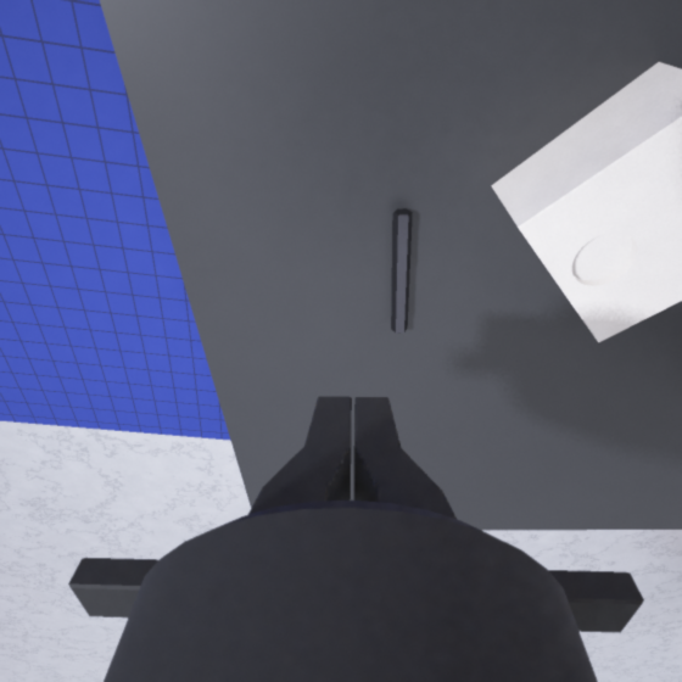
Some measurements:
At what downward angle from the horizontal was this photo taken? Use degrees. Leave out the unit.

50

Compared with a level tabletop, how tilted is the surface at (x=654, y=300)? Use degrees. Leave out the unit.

0

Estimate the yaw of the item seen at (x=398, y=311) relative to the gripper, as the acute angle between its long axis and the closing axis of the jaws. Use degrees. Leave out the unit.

87

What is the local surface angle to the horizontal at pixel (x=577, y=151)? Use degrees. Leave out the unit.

90

